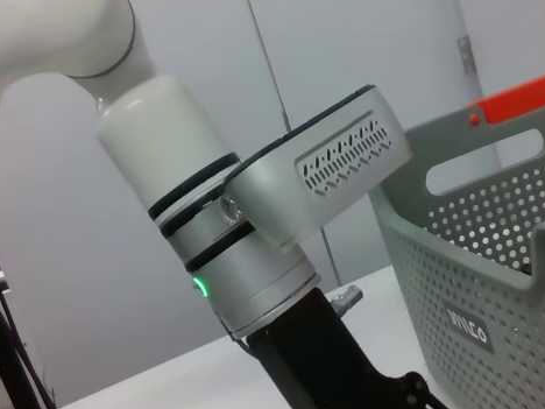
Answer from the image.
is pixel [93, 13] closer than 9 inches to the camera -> no
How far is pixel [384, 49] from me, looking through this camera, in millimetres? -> 866 millimetres
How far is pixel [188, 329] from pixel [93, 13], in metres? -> 0.588 metres
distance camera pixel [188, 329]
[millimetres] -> 914 millimetres
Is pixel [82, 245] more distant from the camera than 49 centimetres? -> yes
